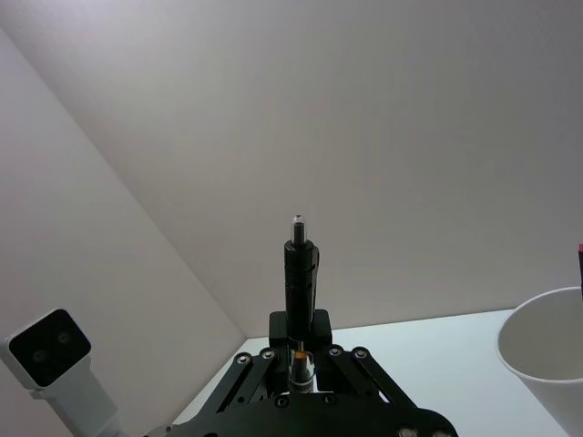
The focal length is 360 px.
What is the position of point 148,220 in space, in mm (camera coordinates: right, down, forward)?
(-296, 4, 755)

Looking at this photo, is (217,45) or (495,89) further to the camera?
(217,45)

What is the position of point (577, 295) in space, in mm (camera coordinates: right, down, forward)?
(209, 55, 257)

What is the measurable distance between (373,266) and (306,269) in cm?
41.7

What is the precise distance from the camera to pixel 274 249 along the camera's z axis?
0.64 metres

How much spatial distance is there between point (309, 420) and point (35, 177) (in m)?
0.71

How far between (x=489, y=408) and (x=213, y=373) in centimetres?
55.8

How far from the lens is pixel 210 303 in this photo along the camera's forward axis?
0.80m

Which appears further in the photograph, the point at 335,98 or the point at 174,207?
the point at 174,207

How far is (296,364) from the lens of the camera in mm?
155

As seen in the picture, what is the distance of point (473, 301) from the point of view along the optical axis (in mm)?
471

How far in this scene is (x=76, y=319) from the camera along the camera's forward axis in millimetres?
612

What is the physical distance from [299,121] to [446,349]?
35.0 cm

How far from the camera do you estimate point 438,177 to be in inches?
15.99

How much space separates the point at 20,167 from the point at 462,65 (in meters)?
0.69

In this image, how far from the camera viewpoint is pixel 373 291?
569 mm

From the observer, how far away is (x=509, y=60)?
0.31 meters

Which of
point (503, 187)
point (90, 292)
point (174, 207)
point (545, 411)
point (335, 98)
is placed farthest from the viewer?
point (174, 207)

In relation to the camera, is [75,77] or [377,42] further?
[75,77]

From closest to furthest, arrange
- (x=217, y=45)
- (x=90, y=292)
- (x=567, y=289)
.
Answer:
1. (x=567, y=289)
2. (x=217, y=45)
3. (x=90, y=292)

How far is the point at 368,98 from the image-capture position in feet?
1.32

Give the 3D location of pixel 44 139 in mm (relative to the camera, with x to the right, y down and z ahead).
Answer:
(-450, -145, 653)

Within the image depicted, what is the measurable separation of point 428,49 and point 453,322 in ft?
1.14
